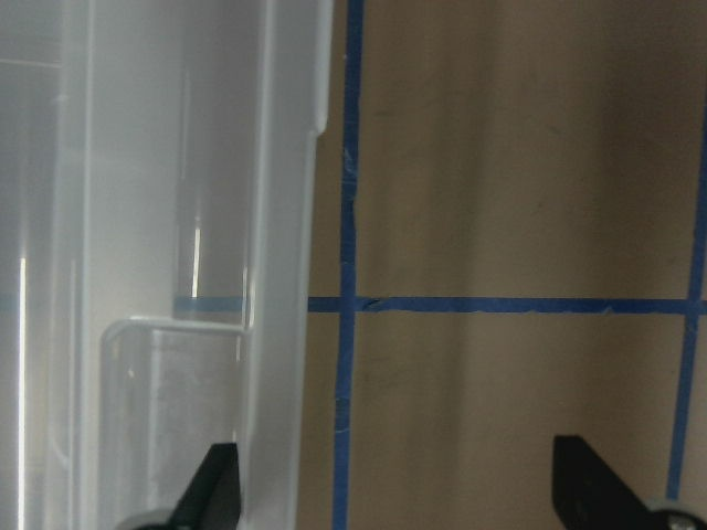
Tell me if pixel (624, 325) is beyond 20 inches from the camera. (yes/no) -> No
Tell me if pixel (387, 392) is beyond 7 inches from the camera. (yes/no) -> Yes
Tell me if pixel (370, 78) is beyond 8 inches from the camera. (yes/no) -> Yes
